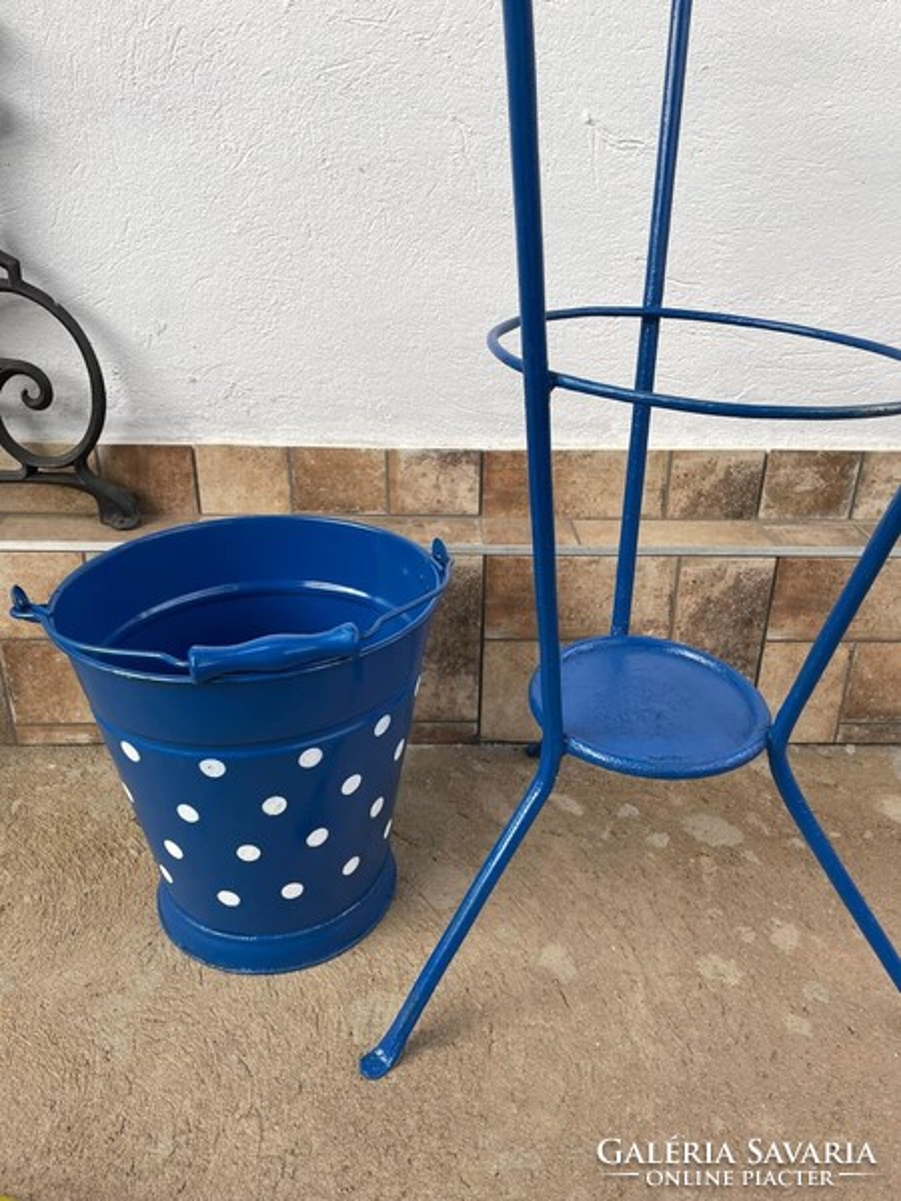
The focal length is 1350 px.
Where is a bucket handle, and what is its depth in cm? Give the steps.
Location: (243, 651)
Edges: (11, 615), (439, 595)
Span in pixels = sqrt((439 - 11)**2 + (615 - 595)**2) = 428 px
True span ~ 28.1 cm
Distance = focal length * true span / span in pixels = 1350 * 28.1 / 428 = 88.6 cm
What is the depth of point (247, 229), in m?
1.214
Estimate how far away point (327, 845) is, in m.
1.039
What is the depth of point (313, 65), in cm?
115.6
